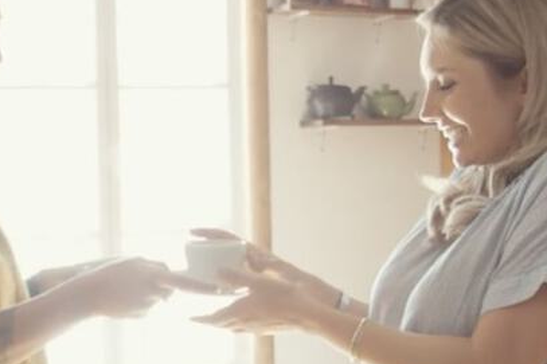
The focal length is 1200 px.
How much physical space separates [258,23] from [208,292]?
2.31 metres

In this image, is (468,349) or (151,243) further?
(151,243)

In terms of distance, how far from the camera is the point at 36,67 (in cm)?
363

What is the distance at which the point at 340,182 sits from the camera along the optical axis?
4117mm

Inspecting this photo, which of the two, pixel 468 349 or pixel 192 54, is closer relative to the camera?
pixel 468 349

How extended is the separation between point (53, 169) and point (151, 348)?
646mm

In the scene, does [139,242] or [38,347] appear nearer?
[38,347]

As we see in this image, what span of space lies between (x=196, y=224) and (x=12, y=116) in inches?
27.6

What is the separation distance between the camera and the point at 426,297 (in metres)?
1.57

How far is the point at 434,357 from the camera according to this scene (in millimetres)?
1499

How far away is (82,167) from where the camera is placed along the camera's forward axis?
146 inches

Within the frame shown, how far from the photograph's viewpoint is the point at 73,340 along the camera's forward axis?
3679mm

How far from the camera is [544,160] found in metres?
1.54

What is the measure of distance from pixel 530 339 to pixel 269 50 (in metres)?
2.59

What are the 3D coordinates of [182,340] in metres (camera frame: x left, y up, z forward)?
(0.29, -0.51, 3.85)

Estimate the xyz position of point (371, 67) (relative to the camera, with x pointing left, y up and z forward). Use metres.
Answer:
(-0.34, 0.40, 4.17)

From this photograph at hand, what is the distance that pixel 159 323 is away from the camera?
3798mm

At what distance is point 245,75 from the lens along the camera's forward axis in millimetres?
3926

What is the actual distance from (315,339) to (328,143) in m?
0.66

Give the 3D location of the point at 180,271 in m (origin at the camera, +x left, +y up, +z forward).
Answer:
(0.13, -0.13, 1.69)

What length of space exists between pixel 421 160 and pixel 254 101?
72cm
